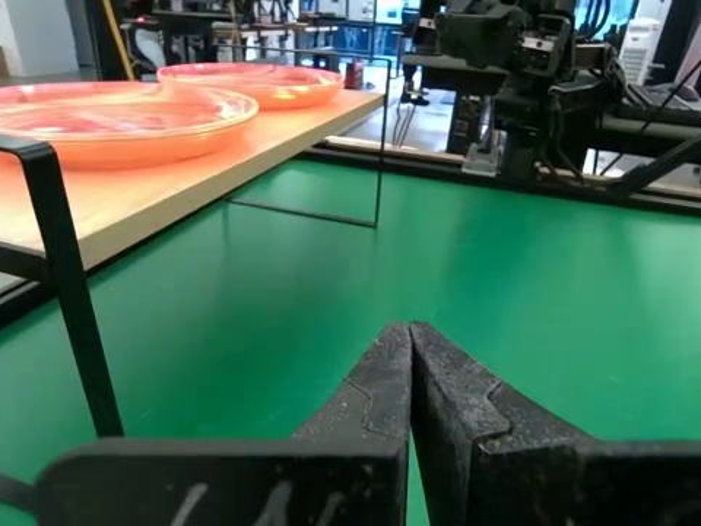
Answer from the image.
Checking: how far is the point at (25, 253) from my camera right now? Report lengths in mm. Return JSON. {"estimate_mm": 151}
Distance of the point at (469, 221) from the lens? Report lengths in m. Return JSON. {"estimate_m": 0.566}
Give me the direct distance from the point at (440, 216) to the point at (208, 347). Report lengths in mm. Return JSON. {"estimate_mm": 338}
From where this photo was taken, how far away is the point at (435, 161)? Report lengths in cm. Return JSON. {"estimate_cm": 74.1}
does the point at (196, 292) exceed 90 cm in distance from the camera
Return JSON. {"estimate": false}
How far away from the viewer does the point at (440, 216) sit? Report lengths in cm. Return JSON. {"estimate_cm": 57.2}
